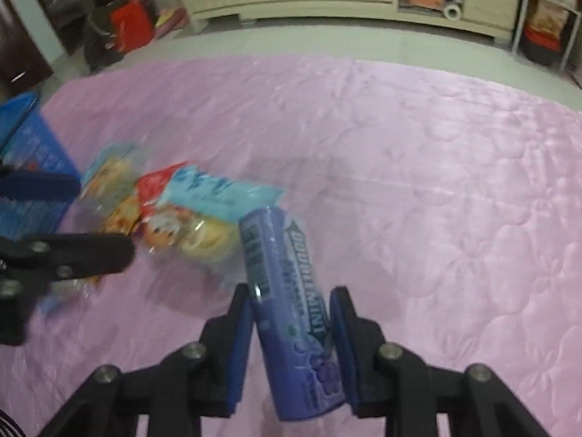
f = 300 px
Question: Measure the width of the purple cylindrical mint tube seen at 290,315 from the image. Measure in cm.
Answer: 2.5cm.

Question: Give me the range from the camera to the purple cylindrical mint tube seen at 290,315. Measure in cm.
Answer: 9.5cm.

